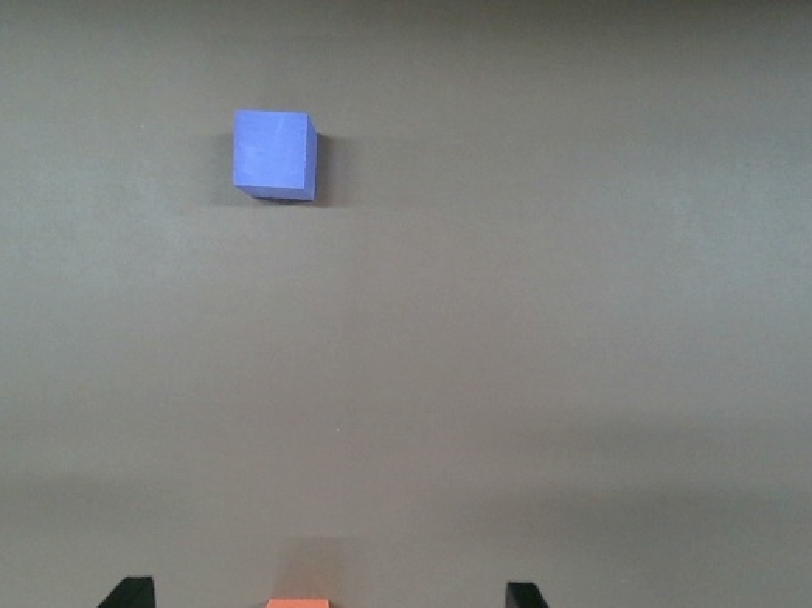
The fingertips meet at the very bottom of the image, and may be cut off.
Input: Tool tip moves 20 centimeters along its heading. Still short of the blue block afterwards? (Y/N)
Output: Y
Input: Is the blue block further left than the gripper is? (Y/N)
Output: Y
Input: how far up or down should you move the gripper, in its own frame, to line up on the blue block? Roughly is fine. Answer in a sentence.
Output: Seen from the wrist camera, the blue block sits off the gripper axis vertically, at 21 centimeters up.
